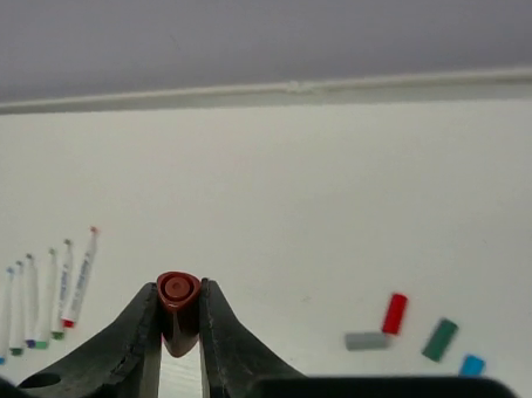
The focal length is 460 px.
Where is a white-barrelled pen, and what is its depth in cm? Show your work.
Pixel: (48, 308)
Opposite edges: (43, 347), (54, 250)
Size in pixels = sqrt((54 - 43)**2 + (347 - 250)**2) = 98 px
Real size ~ 11.2 cm
Distance = focal length * real size / size in pixels = 460 * 11.2 / 98 = 52.6 cm
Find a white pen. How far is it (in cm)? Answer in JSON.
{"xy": [72, 317], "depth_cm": 48.3}
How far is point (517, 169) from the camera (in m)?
0.358
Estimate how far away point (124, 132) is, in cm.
56.2
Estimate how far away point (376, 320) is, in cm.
36.0
